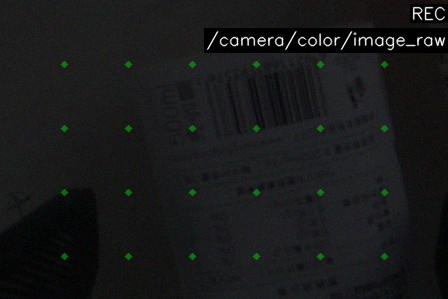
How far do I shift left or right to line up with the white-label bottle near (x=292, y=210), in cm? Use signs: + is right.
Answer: 0.4
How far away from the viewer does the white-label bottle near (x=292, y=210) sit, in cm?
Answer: 11.6
